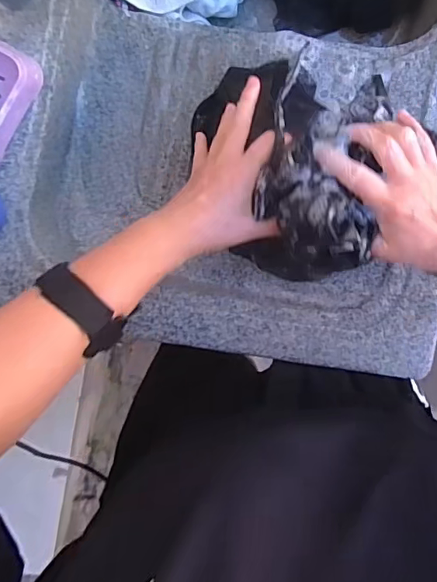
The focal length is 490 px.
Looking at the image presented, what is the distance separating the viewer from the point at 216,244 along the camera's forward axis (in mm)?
414

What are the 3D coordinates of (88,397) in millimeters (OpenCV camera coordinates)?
(-306, 235, 1429)

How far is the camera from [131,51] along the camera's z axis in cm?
53.8

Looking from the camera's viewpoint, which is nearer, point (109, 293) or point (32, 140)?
point (109, 293)

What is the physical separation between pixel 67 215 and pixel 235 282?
0.672 ft

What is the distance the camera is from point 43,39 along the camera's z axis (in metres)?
0.475

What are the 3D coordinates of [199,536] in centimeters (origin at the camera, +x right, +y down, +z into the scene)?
(-0.4, 10.2, 25.7)

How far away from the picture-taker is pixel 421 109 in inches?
17.90

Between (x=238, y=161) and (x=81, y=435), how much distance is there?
3.789ft

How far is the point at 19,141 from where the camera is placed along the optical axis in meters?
0.504

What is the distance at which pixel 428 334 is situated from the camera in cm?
51.7

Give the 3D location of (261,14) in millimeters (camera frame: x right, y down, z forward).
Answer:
(54, -377, 598)

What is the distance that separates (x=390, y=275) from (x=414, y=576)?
12.39 inches

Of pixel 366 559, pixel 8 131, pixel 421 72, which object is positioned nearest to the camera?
pixel 366 559

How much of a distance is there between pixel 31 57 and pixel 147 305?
27.2 cm

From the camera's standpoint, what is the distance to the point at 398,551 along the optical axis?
0.821 feet

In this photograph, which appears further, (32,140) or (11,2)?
(32,140)

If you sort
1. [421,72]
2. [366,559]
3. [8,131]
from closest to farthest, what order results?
[366,559] < [421,72] < [8,131]

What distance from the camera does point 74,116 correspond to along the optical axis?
56.4 cm

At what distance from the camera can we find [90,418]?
56.41 inches

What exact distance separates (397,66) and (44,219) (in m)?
0.412

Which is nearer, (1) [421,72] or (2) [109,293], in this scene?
(2) [109,293]

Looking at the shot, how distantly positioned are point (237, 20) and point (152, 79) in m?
0.168
